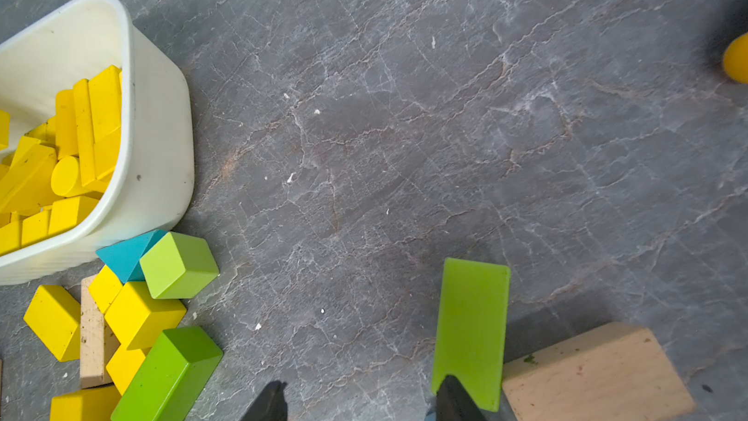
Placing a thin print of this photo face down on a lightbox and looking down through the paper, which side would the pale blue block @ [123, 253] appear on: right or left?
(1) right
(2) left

(1) right

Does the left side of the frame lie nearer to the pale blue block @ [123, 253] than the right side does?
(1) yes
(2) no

(1) yes

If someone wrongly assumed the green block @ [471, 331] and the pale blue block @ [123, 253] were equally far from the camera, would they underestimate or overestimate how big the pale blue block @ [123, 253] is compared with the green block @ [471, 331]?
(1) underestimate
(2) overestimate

(1) underestimate

